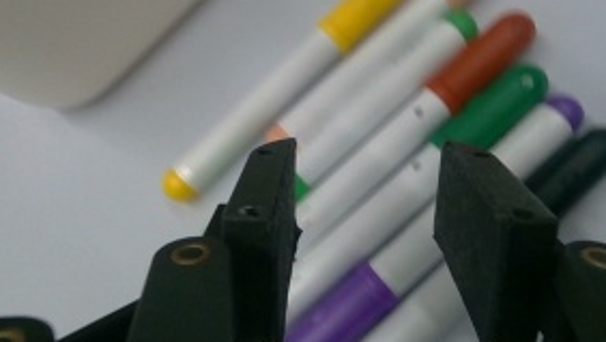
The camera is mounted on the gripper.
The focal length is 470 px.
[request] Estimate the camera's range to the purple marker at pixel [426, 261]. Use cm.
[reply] 15.5 cm
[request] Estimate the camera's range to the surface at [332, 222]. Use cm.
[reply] 16.7 cm
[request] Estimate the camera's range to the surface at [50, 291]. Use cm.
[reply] 20.4 cm
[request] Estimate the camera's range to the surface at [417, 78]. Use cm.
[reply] 17.2 cm
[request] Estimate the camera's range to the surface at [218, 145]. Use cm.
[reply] 18.7 cm
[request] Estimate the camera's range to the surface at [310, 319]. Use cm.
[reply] 15.8 cm
